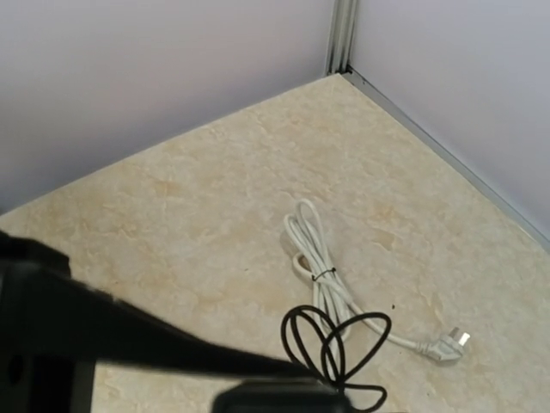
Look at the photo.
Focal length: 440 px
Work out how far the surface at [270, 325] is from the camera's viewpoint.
Around 19.9 inches.
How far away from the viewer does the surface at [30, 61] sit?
Around 20.2 inches.
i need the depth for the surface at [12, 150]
Around 22.9 inches.
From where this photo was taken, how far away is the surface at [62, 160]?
Around 25.5 inches.
